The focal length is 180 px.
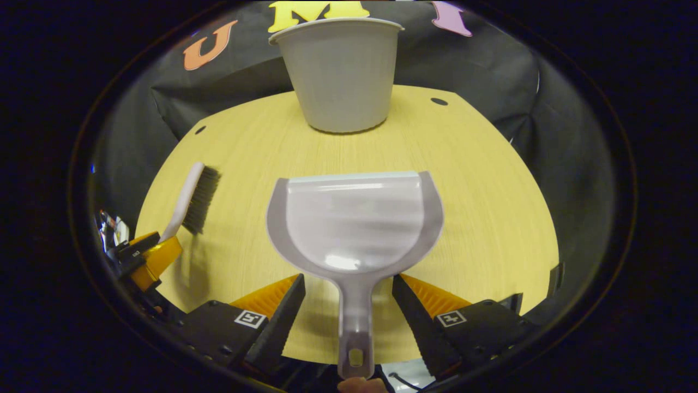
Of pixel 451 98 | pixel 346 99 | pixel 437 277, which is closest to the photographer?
pixel 437 277

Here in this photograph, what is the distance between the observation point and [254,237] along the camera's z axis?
0.196 metres

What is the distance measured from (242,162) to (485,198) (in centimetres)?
38.2

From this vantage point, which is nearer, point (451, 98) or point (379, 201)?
point (379, 201)

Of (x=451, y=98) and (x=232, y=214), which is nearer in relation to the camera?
(x=232, y=214)

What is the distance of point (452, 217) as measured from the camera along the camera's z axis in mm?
182

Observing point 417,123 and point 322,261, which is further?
point 417,123

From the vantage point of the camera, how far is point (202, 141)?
352 mm

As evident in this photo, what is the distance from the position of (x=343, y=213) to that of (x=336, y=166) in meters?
0.081

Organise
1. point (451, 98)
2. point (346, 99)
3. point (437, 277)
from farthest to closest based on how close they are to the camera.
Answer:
point (451, 98) > point (346, 99) > point (437, 277)

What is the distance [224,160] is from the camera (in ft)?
0.915

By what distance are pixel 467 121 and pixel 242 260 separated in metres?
0.502

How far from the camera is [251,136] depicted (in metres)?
0.307

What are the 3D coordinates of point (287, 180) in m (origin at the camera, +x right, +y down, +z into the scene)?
(-0.074, -0.049, 0.222)

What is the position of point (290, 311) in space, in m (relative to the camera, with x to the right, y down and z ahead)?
(-0.039, 0.079, 0.106)

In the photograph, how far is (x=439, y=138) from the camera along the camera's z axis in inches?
9.82

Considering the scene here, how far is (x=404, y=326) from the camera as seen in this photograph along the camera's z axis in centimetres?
13.6

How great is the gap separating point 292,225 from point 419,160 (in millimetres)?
194

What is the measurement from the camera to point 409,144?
0.808 feet

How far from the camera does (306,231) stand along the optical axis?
196 mm

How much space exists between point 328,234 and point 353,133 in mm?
196

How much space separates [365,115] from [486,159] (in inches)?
8.53

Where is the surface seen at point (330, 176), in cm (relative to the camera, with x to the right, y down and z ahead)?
(-1.8, -5.3, 21.8)
